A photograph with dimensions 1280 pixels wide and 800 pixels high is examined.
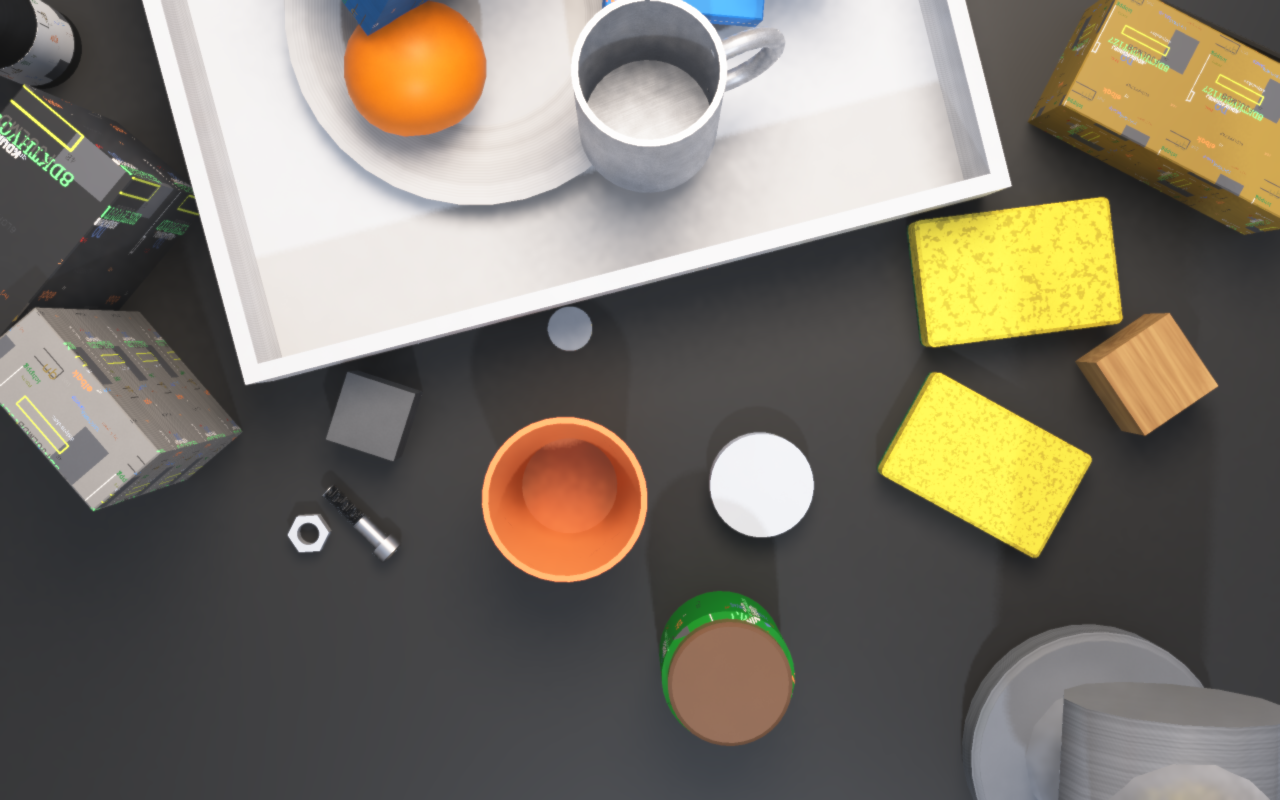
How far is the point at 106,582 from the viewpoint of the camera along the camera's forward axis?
102.2 centimetres

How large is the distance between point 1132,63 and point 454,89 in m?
0.34

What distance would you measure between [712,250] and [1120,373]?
226 mm

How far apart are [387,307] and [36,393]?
227 millimetres

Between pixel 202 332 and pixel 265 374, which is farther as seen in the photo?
pixel 202 332

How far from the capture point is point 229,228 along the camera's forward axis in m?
0.96

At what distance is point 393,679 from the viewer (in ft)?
3.37

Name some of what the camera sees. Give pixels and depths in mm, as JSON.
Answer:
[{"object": "sponge", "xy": [1014, 272], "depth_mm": 987}, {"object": "cap", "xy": [761, 484], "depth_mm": 1003}]

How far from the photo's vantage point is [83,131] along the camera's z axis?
863 mm

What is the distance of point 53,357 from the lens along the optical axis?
2.745 feet

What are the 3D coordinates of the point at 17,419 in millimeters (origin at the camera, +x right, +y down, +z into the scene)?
(-279, 9, 838)

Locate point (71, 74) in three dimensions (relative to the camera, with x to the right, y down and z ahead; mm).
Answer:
(-308, -176, 1011)

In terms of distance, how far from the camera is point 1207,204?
992 millimetres

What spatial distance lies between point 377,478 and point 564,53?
0.827 ft

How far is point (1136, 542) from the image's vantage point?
3.366 ft

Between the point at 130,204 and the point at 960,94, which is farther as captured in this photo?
the point at 960,94

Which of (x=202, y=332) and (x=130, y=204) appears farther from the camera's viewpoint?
(x=202, y=332)

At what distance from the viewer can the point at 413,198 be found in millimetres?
1013
